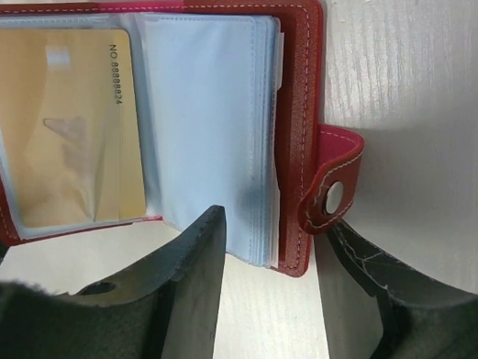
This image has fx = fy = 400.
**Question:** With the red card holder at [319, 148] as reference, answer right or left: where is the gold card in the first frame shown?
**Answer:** Left

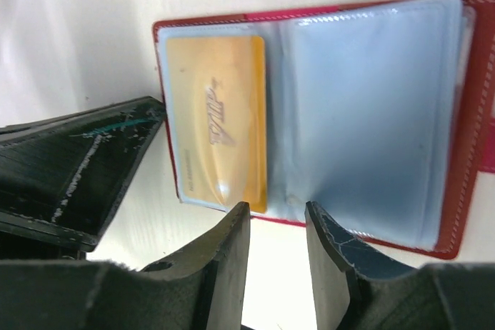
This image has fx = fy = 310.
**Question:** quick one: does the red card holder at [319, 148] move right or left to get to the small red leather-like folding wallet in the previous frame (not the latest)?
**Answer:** Left

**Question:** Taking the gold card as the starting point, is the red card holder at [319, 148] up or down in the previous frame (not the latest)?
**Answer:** Down

